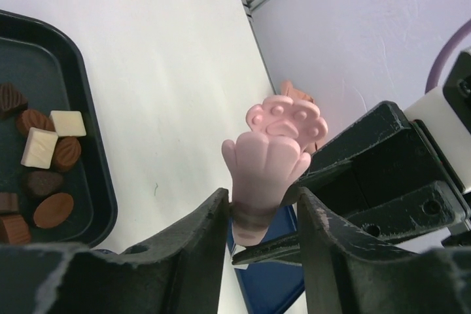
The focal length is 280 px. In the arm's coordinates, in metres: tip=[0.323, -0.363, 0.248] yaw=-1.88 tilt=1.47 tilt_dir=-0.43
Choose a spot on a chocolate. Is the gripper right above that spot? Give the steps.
Chocolate: pixel (6, 101)
Spot straight below the gripper: (87, 254)
Error right in the picture ≈ -0.111 m
Error up in the picture ≈ 0.115 m
Picture right, in the arm's axes = (cos(yaw), sin(yaw)) = (cos(-1.88), sin(-1.88)) = (-0.304, -0.953)
Picture up, in the arm's axes = (-sin(yaw), cos(yaw)) = (0.953, -0.304)
Move = error right × picture right + error up × picture up = -0.111 × (-0.304, -0.953) + 0.115 × (0.953, -0.304) = (0.143, 0.071) m
Target = tip + move = (0.323, -0.363) + (0.143, 0.071) = (0.466, -0.292) m
Distance to move = √(0.143² + 0.071²) = 0.160 m
Lined up (within 0.02 m)? 0.160 ≥ 0.02, so no
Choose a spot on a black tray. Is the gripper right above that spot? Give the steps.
Black tray: pixel (33, 58)
Spot straight below the gripper: (87, 254)
Error right in the picture ≈ -0.111 m
Error up in the picture ≈ 0.182 m
Picture right, in the arm's axes = (cos(yaw), sin(yaw)) = (cos(-1.88), sin(-1.88)) = (-0.304, -0.953)
Picture up, in the arm's axes = (-sin(yaw), cos(yaw)) = (0.953, -0.304)
Move = error right × picture right + error up × picture up = -0.111 × (-0.304, -0.953) + 0.182 × (0.953, -0.304) = (0.207, 0.050) m
Target = tip + move = (0.323, -0.363) + (0.207, 0.050) = (0.530, -0.313) m
Distance to move = √(0.207² + 0.050²) = 0.213 m
Lined up (within 0.02 m)? 0.213 ≥ 0.02, so no
